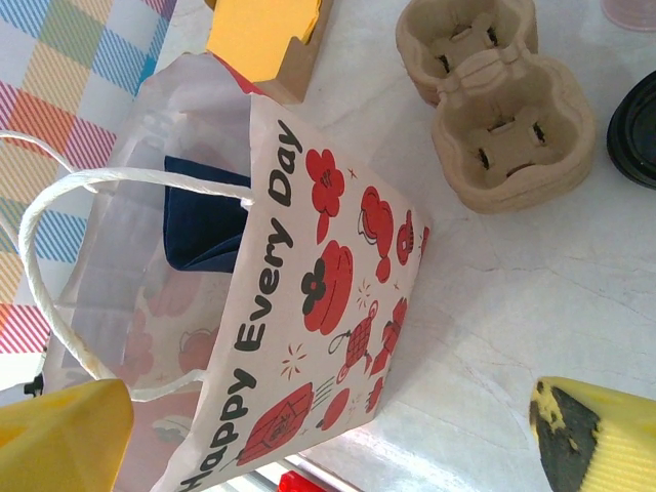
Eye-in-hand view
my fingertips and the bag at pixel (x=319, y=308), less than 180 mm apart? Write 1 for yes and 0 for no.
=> 1
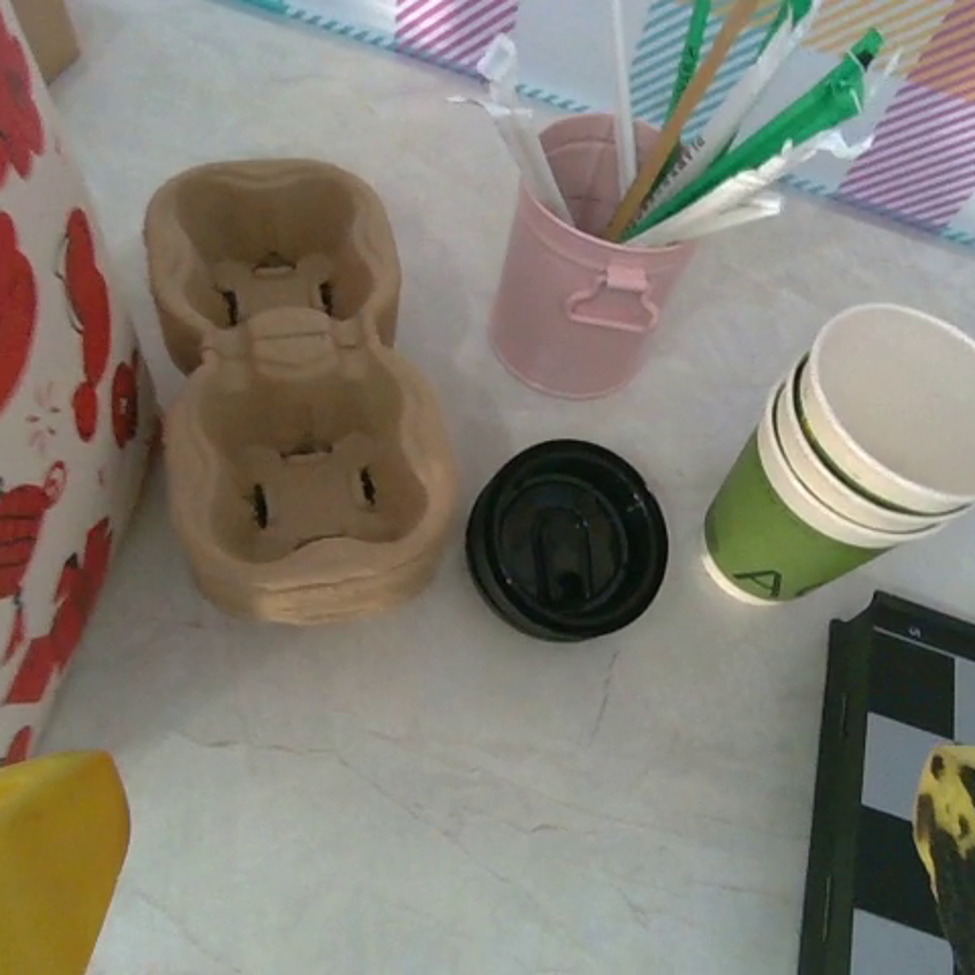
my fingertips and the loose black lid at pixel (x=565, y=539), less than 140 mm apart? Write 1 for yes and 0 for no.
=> 0
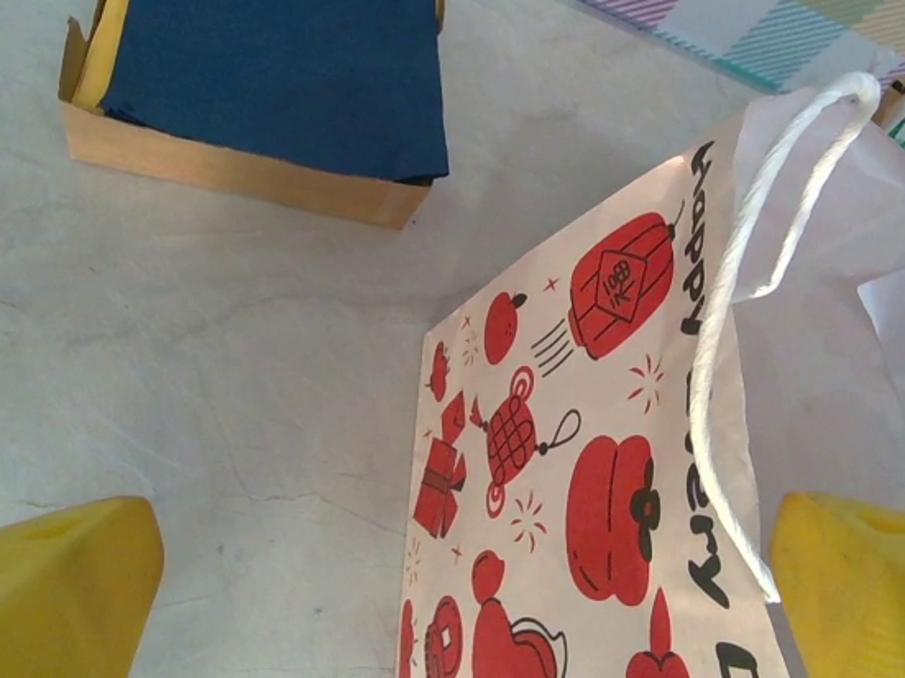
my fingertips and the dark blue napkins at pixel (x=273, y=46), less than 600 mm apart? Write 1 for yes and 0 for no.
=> 1
